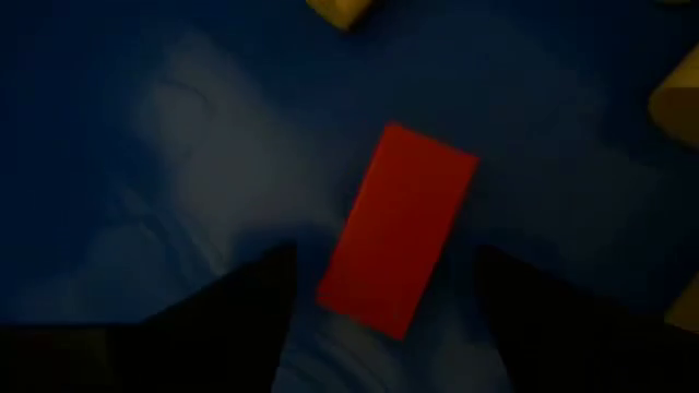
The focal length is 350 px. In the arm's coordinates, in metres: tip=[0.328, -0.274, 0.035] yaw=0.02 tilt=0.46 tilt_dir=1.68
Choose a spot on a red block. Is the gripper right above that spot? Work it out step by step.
Red block: pixel (399, 231)
Where the gripper would land: (387, 257)
Gap right in the image ≈ 0.002 m
Gap up in the image ≈ 0.008 m
Image right, in the arm's axes = (cos(yaw), sin(yaw)) = (cos(0.02), sin(0.02)) = (1.000, 0.020)
Image up, in the arm's axes = (-sin(yaw), cos(yaw)) = (-0.020, 1.000)
Move = gap right × image right + gap up × image up = 0.002 × (1.000, 0.020) + 0.008 × (-0.020, 1.000) = (0.002, 0.008) m
New position = tip + move = (0.328, -0.274) + (0.002, 0.008) = (0.330, -0.266) m
Length of the move = √(0.002² + 0.008²) = 0.008 m
Lined up (within 0.02 m)? 0.008 < 0.02, so yes
